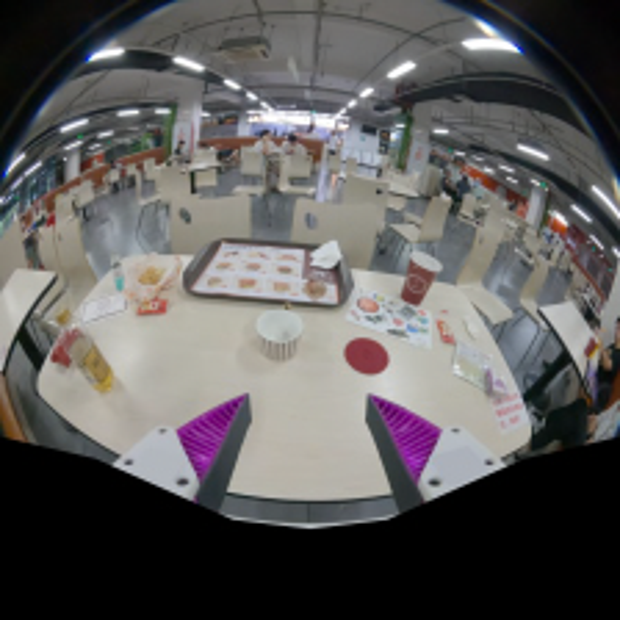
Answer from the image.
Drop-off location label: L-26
How far off is the surface at (256, 261) from whoever took this picture? -> 0.659m
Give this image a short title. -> Gripper at a food court table
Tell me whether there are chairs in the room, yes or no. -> Yes, there are many chairs around the room.
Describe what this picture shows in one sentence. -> A gripper with two purple-lined fingers reaches toward a pale table holding a tray, cups, a bottle and other items in a large dining hall.
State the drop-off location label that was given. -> The drop-off location label is L-26.
